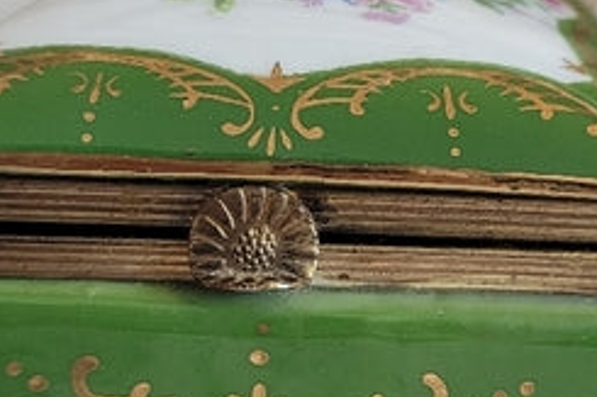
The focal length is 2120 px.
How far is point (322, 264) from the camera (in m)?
0.194
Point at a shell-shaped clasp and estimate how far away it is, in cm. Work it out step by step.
Position in the image: (254, 239)
Opposite edges: (188, 242), (317, 239)
Span in pixels = √((317 − 188)² + (242 − 239)²) = 129 px
True span ≈ 1.2 cm
Depth = focal length × true span ÷ span in pixels = 2120 × 1.2 ÷ 129 = 19.7 cm
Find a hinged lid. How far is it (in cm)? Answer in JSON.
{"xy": [286, 76], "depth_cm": 19.3}
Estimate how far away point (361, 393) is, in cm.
19.6
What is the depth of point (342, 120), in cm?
19.0
